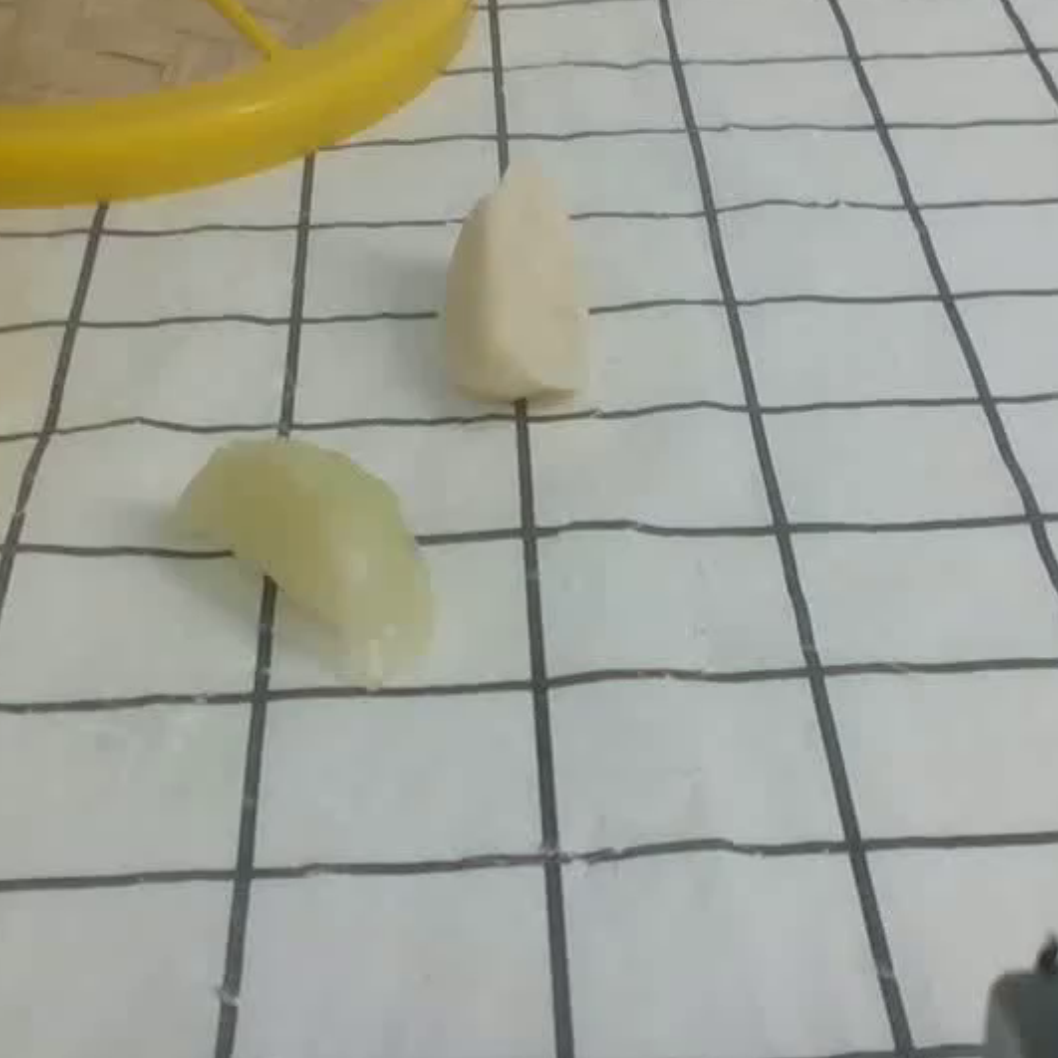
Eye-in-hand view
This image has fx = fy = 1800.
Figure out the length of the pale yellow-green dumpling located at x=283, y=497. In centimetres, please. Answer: 5.1 centimetres
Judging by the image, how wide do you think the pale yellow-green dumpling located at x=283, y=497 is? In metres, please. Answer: 0.026 metres
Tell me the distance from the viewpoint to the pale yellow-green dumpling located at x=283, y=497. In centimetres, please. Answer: 32.2 centimetres
